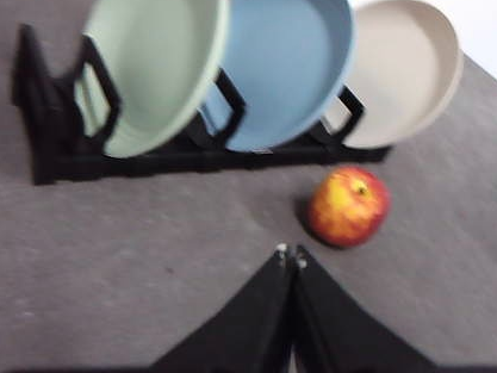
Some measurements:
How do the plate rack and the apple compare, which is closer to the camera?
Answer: the plate rack
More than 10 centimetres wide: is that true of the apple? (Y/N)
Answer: N
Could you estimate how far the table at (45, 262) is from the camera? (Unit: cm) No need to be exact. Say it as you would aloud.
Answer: thirty-nine centimetres
